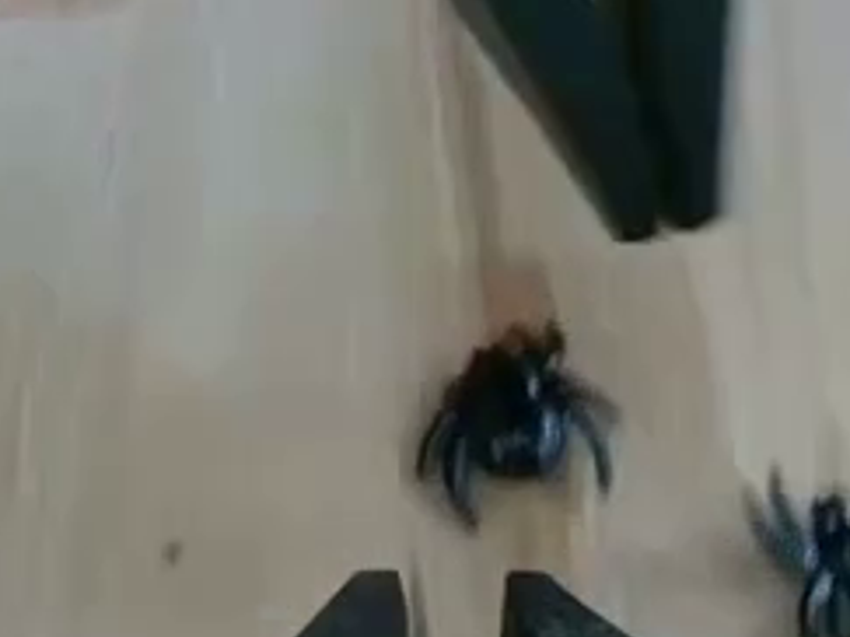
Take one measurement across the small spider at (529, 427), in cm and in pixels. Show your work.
Actual size ≈ 2.6 cm
Endpoints: (437, 493), (588, 385)
Size in the image = √((588 - 437)² + (493 - 385)²) = 186 px
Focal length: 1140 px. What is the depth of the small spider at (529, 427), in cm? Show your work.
Depth = focal length · actual size / size in the image = 1140 · 2.6 / 186 = 15.9 cm
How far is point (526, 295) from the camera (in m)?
0.165
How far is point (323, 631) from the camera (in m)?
0.090
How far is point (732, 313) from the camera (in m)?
0.162
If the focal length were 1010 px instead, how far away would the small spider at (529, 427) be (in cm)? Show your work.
Depth = focal length · actual size / size in the image = 1010 · 2.6 / 186 = 14.1 cm
